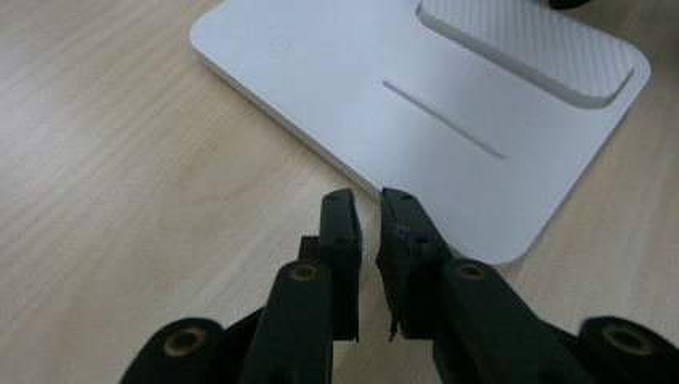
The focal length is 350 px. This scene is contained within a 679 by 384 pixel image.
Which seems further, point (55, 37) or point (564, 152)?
point (55, 37)

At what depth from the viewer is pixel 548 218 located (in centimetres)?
12.0

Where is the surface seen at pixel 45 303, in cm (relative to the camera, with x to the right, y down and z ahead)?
(-10.0, 3.8, 11.7)

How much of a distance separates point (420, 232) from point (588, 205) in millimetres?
94

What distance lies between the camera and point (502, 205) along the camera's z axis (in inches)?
4.69

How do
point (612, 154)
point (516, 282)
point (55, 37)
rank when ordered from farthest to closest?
point (55, 37) > point (612, 154) > point (516, 282)

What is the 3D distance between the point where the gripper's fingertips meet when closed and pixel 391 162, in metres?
0.023

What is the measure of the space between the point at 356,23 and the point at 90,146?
12.8cm

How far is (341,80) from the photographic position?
14.3 centimetres

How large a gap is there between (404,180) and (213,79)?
4.12 inches

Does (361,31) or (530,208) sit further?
(361,31)

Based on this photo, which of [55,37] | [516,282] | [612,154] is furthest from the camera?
[55,37]

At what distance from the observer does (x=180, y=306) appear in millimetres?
116

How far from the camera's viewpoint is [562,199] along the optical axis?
0.403 feet

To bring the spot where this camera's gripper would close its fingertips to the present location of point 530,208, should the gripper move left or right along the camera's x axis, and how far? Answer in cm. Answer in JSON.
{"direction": "right", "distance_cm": 5.7}

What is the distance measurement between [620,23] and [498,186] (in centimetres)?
13.8

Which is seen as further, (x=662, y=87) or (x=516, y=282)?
(x=662, y=87)

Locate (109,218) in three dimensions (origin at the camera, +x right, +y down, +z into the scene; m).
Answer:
(-0.087, 0.010, 0.131)

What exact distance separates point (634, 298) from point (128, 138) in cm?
20.2

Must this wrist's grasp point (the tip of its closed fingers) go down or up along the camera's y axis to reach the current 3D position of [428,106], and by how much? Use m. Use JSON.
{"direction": "up", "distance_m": 0.041}

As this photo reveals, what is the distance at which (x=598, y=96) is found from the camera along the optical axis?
133 mm

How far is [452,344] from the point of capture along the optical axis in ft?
0.219

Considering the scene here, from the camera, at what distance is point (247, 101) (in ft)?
0.516

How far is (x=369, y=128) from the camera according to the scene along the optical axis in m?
0.132

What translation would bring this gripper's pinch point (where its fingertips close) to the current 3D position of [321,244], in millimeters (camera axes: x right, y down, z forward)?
(-14, 4, -37)

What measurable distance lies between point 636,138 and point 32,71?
0.278 metres

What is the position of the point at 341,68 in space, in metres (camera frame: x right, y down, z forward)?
(0.001, -0.052, 0.146)
